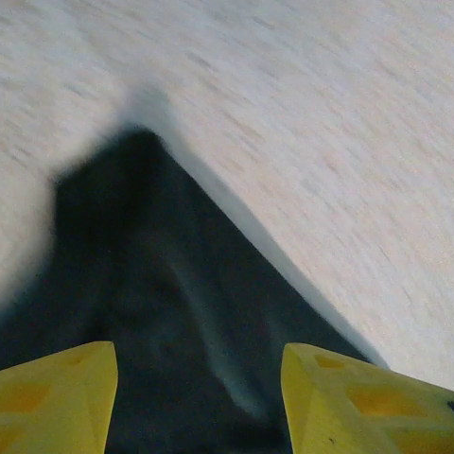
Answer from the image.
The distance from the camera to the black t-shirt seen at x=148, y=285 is 190 mm.
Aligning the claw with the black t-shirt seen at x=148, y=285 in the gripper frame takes 27 mm to the left and 41 mm down.
